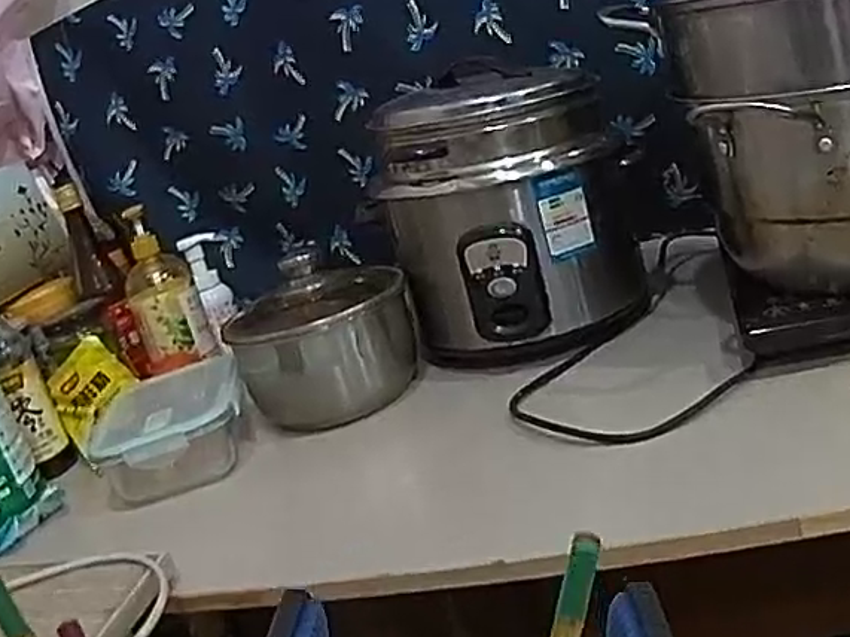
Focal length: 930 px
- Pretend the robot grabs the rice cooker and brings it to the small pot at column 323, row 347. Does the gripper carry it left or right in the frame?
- left
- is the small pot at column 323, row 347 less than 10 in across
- yes
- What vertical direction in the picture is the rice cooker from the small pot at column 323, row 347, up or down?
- up
